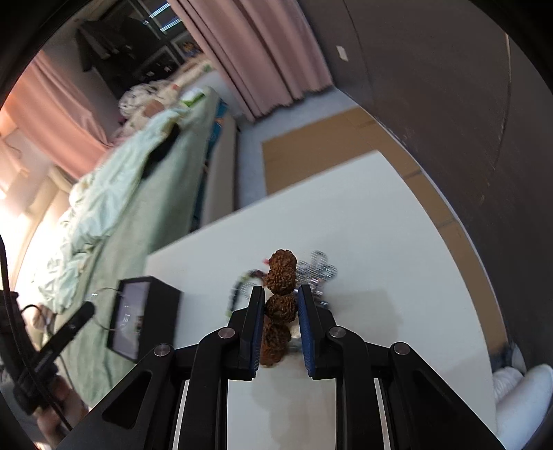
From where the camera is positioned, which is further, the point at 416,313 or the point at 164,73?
the point at 164,73

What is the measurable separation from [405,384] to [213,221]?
27.15 inches

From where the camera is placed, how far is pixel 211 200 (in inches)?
28.09

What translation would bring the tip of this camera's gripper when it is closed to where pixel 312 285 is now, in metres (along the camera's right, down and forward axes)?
(0.032, 0.010, 0.075)

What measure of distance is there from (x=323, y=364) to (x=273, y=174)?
106.1 centimetres

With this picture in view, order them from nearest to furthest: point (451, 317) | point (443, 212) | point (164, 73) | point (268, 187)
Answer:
point (451, 317)
point (443, 212)
point (268, 187)
point (164, 73)

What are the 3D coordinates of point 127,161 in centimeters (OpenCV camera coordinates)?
(-86.2, -43.6, 92.3)

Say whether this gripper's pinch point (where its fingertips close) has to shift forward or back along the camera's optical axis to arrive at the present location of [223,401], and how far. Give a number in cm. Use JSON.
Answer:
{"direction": "back", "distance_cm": 7.9}

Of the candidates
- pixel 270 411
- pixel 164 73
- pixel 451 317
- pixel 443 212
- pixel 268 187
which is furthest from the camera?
pixel 164 73

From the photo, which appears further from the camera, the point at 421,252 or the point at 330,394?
the point at 421,252

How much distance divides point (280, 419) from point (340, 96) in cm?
166.5

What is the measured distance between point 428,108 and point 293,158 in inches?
28.33

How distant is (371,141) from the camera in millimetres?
886

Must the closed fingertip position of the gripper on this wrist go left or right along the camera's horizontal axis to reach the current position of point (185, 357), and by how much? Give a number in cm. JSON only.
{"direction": "left", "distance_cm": 3.8}

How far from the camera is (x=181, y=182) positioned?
1.888 ft

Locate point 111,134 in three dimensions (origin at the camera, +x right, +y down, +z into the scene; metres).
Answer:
(-1.599, -0.992, 1.378)

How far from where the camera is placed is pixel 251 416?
0.156m

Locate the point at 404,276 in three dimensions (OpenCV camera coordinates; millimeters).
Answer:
(114, 34, 168)

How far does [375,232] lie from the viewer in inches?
7.94

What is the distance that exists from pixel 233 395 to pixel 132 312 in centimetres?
22.1

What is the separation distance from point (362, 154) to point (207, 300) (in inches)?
35.44

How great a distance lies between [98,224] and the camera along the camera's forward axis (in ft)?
1.903

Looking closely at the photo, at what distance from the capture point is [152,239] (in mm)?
417

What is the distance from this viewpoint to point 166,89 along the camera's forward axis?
1192 mm

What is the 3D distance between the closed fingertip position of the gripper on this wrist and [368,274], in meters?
0.100

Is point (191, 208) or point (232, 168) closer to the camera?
point (191, 208)

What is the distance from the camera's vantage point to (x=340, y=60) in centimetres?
90.5
